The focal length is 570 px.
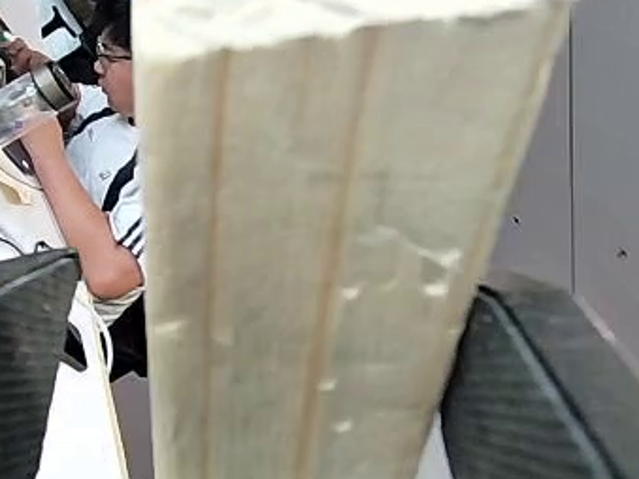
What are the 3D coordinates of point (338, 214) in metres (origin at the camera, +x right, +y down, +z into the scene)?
(0.002, -0.003, 0.066)

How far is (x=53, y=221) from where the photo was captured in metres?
0.961

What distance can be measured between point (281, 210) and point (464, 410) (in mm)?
37

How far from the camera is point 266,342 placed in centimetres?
7.1

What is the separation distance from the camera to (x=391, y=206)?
66 millimetres

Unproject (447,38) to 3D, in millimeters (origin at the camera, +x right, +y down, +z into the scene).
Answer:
(12, -20, 58)

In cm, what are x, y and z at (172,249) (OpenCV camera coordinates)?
(-1.7, 0.1, 6.4)

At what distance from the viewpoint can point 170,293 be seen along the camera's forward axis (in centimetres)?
6.6

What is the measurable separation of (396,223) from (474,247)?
0.033 ft

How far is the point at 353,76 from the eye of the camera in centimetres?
5.9

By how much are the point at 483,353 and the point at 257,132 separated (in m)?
0.040

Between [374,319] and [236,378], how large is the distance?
0.019 m

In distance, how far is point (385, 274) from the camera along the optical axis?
2.75 inches

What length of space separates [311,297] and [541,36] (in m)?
0.036

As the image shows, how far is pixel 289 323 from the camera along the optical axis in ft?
0.231

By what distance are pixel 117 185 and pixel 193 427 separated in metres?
1.089

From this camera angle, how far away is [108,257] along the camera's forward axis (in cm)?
95.8

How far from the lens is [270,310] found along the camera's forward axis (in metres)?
0.069
